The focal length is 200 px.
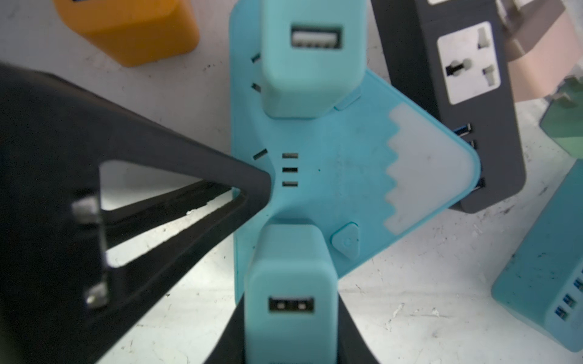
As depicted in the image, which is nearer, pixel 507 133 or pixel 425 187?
pixel 425 187

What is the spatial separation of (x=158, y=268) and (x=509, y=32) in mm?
206

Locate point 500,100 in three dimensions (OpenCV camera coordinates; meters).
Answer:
(0.121, -0.040, 0.116)

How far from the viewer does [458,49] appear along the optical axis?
11.0 centimetres

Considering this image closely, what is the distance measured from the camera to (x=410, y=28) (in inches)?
4.48

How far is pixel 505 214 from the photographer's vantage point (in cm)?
16.2

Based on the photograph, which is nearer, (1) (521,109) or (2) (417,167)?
(2) (417,167)

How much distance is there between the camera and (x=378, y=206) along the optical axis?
9.8 centimetres

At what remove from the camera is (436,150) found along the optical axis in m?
0.095

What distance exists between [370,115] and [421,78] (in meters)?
0.050

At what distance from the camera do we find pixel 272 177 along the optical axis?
99 mm

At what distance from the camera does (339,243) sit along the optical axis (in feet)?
0.322

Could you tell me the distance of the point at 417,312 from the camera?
0.516 feet

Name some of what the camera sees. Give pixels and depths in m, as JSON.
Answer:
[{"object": "black power strip", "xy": [457, 94], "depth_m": 0.113}, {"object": "turquoise socket", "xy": [331, 167], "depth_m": 0.098}, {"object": "orange socket", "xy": [132, 28], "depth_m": 0.090}]

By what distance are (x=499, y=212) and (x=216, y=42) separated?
0.234 m

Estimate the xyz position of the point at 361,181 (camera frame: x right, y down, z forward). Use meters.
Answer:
(0.035, 0.003, 0.098)

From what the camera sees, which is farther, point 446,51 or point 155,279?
point 446,51

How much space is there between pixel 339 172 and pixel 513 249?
0.594 feet
